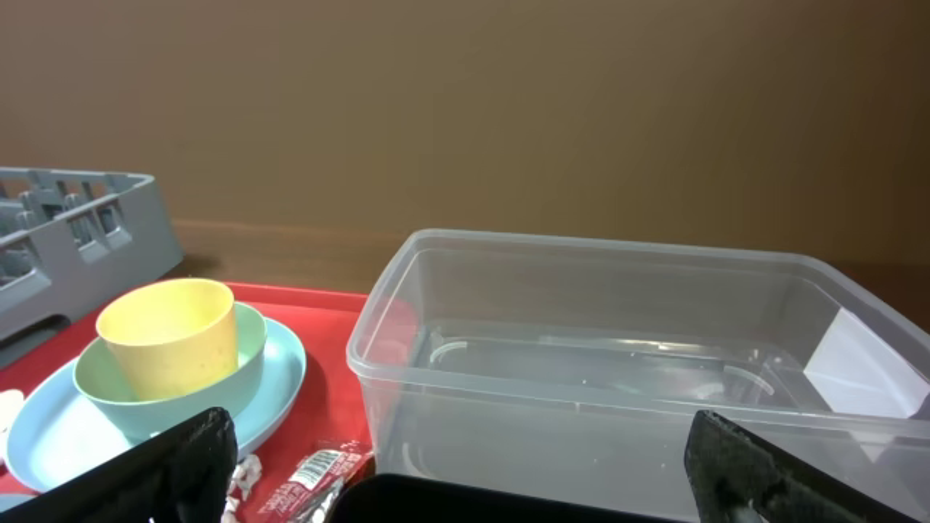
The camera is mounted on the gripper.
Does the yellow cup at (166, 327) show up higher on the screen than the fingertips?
yes
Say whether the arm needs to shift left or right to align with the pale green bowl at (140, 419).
left
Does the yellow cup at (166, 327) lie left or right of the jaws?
left
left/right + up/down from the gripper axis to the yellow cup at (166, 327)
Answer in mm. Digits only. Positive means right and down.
[-197, 99]
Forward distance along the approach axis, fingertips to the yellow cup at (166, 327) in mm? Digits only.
191
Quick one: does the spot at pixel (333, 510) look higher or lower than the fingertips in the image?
lower
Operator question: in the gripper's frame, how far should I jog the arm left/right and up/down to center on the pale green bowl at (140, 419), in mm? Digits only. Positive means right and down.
[-190, 129]
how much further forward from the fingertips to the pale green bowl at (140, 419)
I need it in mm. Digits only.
139
